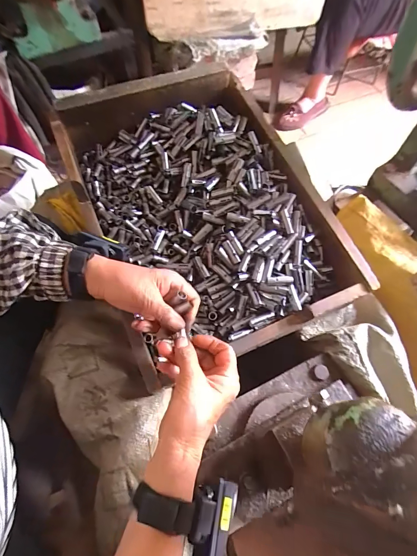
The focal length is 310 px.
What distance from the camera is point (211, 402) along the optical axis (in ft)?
1.023

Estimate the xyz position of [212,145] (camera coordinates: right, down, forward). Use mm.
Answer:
(7, -215, 508)

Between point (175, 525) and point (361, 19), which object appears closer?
point (175, 525)

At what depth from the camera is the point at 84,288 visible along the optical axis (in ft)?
1.310

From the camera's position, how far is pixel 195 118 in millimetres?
536

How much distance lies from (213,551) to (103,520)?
0.607 feet

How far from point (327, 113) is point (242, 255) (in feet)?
3.688

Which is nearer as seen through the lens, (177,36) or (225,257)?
(225,257)

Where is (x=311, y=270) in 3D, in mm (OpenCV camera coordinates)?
(151, -10, 459)

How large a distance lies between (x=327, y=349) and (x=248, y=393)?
0.128m

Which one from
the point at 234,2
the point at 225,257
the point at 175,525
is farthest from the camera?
the point at 234,2

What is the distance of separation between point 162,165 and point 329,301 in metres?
0.347

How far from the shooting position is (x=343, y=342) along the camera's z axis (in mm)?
429

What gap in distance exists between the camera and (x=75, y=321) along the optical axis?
18.71 inches

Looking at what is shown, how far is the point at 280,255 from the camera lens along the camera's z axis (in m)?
0.459

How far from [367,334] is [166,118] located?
1.555ft

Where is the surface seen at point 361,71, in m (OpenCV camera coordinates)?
(0.687, -0.927, 1.408)

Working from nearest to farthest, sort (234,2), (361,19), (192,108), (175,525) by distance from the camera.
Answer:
(175,525), (192,108), (234,2), (361,19)

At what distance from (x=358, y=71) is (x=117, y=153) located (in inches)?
54.62

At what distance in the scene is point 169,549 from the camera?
0.853 feet

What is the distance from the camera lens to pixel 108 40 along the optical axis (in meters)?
0.871

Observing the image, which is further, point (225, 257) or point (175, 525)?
point (225, 257)

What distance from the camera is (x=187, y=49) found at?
862mm
